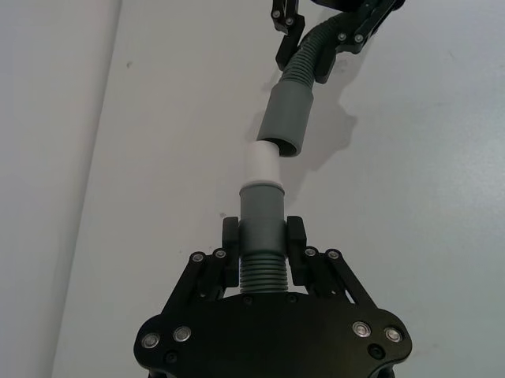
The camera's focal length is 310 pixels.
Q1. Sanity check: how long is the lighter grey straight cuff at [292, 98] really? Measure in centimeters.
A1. 4.0 cm or so.

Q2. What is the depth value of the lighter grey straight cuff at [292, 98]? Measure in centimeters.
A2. It's roughly 17.7 cm from the lens.

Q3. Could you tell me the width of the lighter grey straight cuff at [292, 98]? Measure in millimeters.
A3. About 25 mm across.

